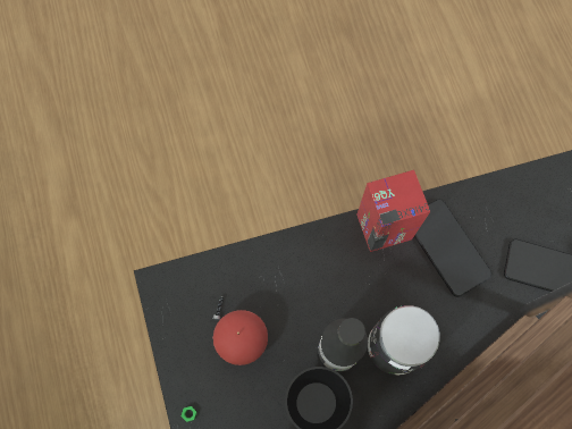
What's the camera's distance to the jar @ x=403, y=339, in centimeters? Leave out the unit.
78.8
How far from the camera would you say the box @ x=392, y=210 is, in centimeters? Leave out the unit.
82.9
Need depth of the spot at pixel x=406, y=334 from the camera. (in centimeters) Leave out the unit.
79.1
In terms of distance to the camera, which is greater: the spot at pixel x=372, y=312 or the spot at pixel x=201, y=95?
spot at pixel x=201, y=95
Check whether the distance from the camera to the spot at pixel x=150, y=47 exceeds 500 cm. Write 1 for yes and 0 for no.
0
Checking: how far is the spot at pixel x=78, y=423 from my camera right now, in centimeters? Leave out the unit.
158.1
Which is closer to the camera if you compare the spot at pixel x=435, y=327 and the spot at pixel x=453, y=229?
spot at pixel x=435, y=327
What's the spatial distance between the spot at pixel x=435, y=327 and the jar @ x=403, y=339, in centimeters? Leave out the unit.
4.7
